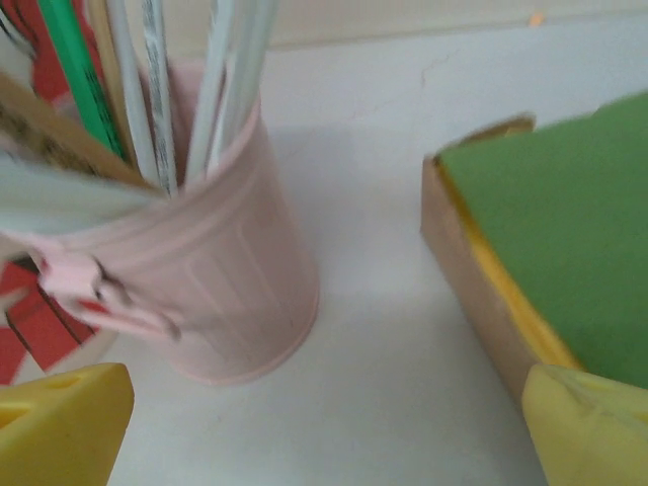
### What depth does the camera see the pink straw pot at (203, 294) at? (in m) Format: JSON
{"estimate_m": 0.134}

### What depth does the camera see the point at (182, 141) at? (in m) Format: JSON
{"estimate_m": 0.174}

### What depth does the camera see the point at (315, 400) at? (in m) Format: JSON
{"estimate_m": 0.181}

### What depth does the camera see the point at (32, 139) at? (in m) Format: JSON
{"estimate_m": 0.097}

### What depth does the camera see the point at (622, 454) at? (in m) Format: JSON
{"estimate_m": 0.065}

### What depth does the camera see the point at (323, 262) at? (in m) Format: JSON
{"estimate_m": 0.228}

